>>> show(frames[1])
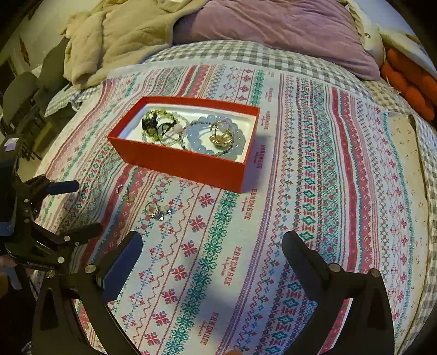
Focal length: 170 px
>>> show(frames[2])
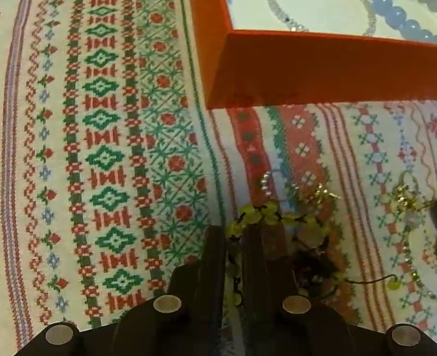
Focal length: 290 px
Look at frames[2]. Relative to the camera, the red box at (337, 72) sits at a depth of 15 centimetres.
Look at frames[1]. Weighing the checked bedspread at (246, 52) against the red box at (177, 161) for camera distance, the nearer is the red box.
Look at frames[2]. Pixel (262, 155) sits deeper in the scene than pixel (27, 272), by 3 centimetres.
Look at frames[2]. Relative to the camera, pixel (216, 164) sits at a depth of 16 centimetres.
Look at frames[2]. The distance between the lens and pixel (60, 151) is 15 centimetres.
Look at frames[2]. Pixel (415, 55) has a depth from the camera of 14 centimetres.
